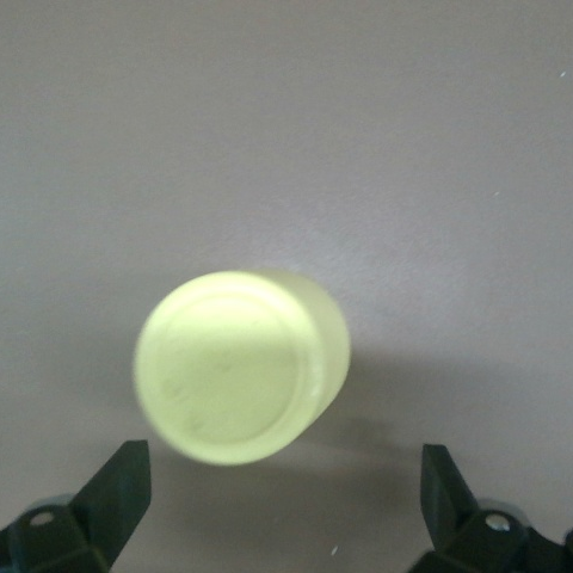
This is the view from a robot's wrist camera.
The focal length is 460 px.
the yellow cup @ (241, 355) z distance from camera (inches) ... 5
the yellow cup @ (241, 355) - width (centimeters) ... 5
